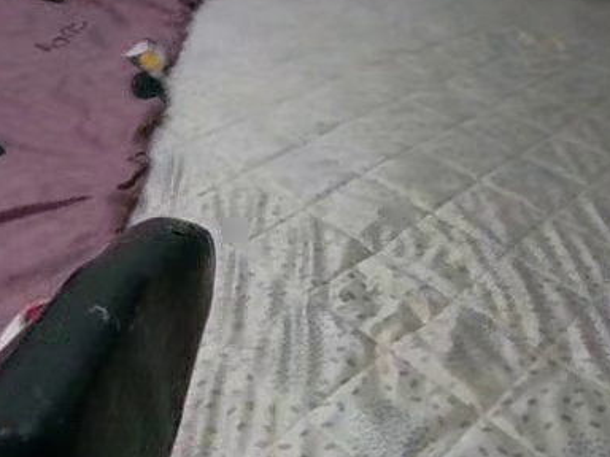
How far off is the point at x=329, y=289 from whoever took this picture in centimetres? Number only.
58.9

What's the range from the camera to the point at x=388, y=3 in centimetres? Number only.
116.4

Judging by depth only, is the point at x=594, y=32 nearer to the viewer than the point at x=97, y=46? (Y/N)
N

